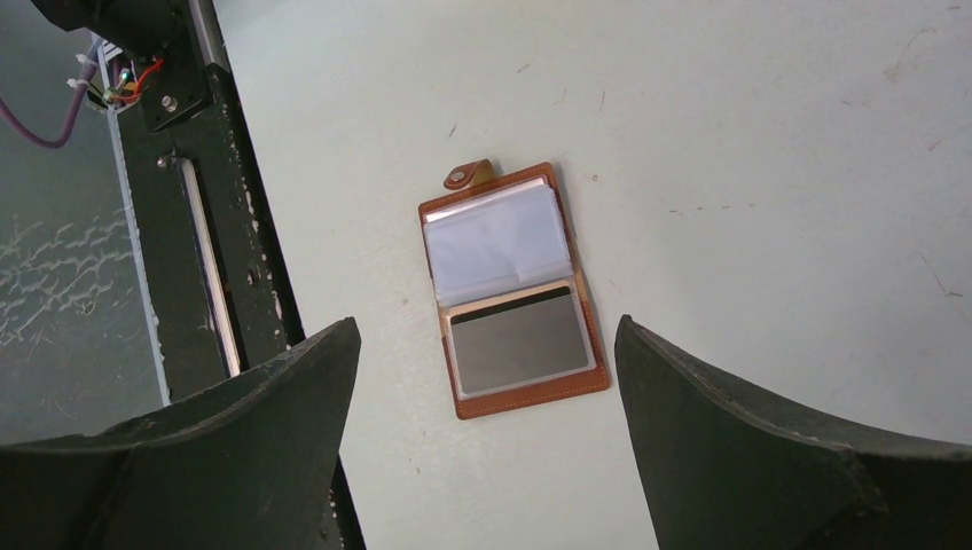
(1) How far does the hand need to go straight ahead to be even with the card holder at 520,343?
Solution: 0.089m.
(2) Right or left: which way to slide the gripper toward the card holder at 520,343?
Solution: Right.
